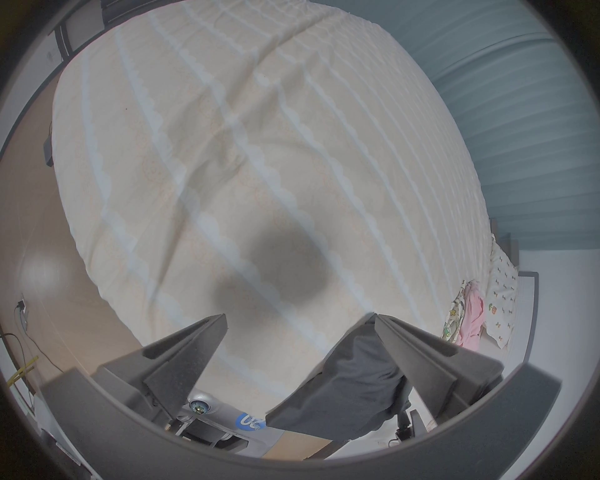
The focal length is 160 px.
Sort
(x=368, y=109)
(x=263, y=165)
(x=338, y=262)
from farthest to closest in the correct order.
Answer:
(x=368, y=109), (x=338, y=262), (x=263, y=165)

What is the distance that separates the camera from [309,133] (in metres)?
0.177

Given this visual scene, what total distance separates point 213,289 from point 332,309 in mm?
134

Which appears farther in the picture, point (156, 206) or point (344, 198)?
point (344, 198)

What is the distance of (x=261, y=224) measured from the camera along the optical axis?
6.01 inches

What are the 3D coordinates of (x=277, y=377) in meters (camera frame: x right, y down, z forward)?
(-0.026, 0.158, 0.150)

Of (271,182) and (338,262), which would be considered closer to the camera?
(271,182)

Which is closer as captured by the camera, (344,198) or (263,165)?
(263,165)

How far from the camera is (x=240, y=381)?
0.135m

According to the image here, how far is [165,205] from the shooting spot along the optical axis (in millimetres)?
114

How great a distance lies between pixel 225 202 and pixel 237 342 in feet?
0.441

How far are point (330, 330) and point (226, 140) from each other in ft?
0.785

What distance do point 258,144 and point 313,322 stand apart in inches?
7.94

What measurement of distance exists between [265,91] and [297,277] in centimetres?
22.3

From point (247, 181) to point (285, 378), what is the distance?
0.726 ft

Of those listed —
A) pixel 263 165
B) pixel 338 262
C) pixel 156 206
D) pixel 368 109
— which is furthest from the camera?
pixel 368 109

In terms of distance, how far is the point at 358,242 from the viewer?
201 millimetres

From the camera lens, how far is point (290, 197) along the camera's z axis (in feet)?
0.544

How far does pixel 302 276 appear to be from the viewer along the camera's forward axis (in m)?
0.168

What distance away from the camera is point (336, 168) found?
0.191 m

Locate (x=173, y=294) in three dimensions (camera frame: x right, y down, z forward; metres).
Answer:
(-0.112, 0.048, 0.118)

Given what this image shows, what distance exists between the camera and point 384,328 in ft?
0.252

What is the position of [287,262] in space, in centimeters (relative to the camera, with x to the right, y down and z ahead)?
(-1.2, 2.2, 16.3)
